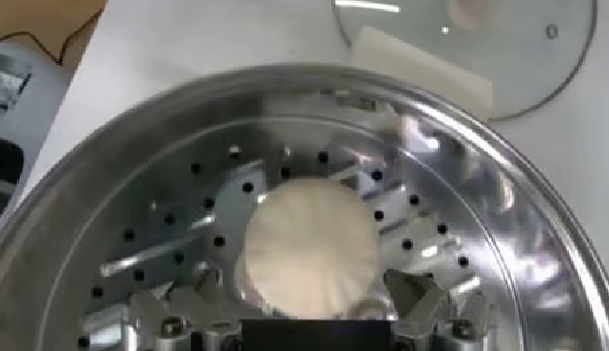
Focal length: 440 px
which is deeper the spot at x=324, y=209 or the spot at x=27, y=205 the spot at x=324, y=209
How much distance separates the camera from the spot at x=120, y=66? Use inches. 16.4 in
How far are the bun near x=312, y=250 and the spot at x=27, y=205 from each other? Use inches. 5.1 in
